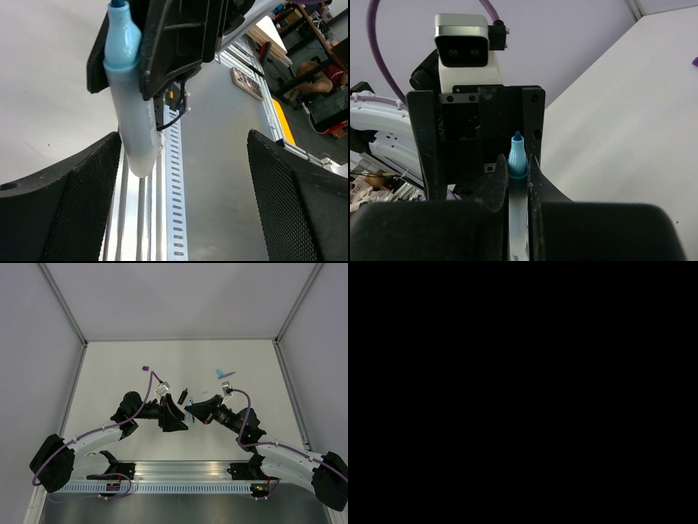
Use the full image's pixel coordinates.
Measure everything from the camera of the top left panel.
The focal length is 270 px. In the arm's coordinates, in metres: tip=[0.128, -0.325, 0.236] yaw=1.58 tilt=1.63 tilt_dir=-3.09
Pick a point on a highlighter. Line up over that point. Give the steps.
Highlighter: pixel (130, 109)
Going straight down, the gripper lands at: (46, 239)
Offset right in the image ~ -0.040 m (measured in the arm's xy plane; from this camera angle, the point appears right of the landing spot)
Offset up in the image ~ -0.014 m (measured in the arm's xy plane; from this camera angle, the point appears above the landing spot)
Image right, in the arm's axes = (cos(yaw), sin(yaw)) = (cos(1.58), sin(1.58)) = (-0.009, 1.000)
Image up, in the arm's axes = (-sin(yaw), cos(yaw)) = (-1.000, -0.009)
Move = offset right * image right + offset up * image up = -0.040 * (-0.009, 1.000) + (-0.014) * (-1.000, -0.009) = (0.014, -0.040) m
Goal = tip + move = (0.128, -0.325) + (0.014, -0.040) = (0.142, -0.365) m
Length of the move = sqrt(0.014**2 + (-0.040)**2) = 0.042 m
Lined up to begin with (within 0.02 m)? 0.042 >= 0.02, so no
